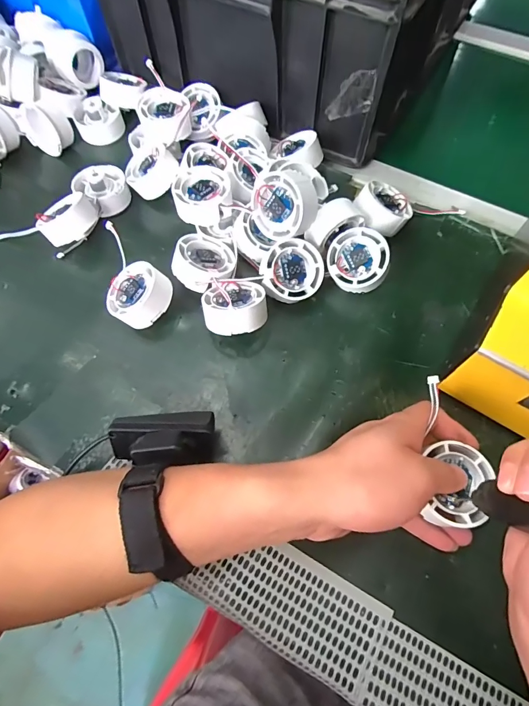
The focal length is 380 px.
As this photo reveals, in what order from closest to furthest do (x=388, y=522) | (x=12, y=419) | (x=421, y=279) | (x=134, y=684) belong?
(x=388, y=522) < (x=12, y=419) < (x=421, y=279) < (x=134, y=684)

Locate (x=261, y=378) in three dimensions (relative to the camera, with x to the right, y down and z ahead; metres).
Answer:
(-0.003, 0.022, 0.331)

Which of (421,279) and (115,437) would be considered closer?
(115,437)

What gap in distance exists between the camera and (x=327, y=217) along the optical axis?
1.136ft

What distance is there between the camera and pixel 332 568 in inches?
10.44

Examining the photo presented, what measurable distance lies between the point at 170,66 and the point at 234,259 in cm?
29.5

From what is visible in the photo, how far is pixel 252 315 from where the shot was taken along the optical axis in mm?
315

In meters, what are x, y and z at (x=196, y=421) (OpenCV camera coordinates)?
(-0.049, 0.049, 0.274)

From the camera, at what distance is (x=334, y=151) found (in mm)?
430

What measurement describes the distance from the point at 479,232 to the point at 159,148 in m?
0.337

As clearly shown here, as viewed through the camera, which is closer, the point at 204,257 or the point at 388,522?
the point at 388,522

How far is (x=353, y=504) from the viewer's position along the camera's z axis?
0.204 m

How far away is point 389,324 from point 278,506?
0.202 meters

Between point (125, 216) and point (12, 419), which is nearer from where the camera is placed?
point (12, 419)

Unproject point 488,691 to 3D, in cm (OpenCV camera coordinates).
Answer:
(13.0, 19.7, 22.4)

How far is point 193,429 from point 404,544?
6.69 inches

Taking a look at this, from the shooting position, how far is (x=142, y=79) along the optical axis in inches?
18.76

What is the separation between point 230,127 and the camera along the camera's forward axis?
0.405 meters

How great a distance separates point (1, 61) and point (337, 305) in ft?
1.458

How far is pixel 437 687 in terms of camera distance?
231 millimetres

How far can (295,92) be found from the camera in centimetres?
40.8

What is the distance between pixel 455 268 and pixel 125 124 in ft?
1.379

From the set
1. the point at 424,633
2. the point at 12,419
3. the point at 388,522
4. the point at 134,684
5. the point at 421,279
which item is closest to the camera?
the point at 388,522
